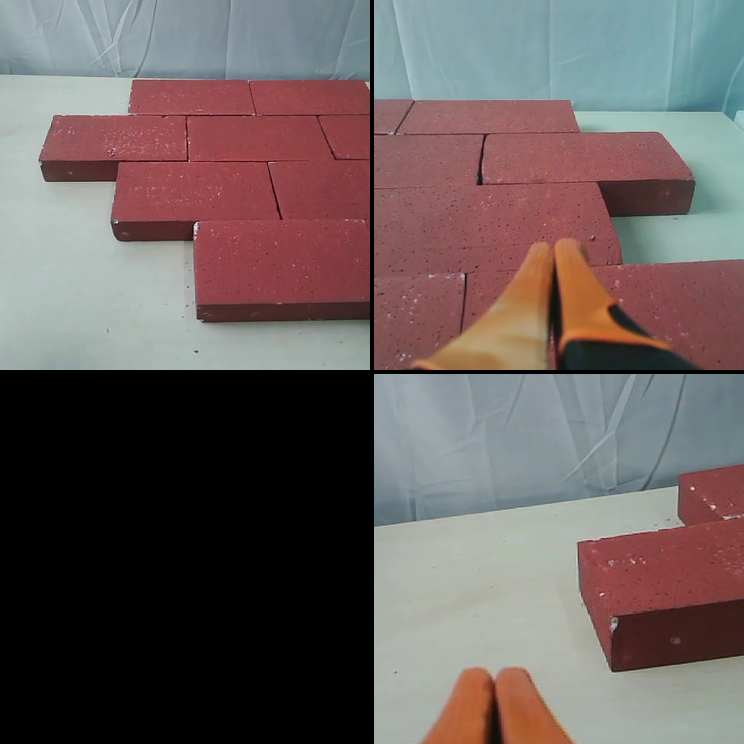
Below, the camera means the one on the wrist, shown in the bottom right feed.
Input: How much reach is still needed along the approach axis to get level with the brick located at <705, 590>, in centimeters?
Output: 26.6
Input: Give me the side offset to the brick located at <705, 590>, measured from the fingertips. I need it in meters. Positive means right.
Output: +0.153
